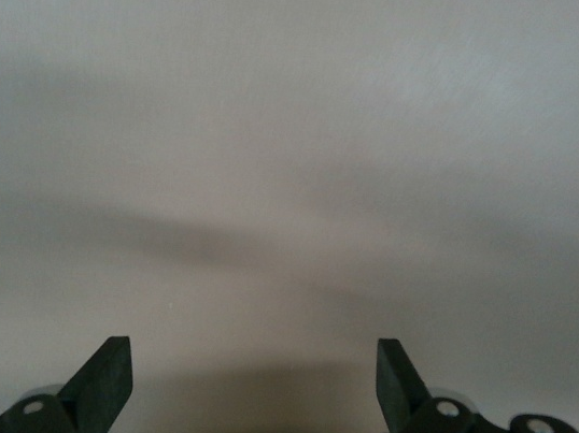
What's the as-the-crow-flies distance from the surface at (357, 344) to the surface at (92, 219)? 20.0 cm.
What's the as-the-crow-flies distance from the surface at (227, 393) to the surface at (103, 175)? 17.7 cm.
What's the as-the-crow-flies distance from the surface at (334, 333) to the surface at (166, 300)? 11.9 cm.
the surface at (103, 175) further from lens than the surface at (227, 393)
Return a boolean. False
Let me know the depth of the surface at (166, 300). 28.0 cm.
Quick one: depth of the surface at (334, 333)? 29.9 cm.
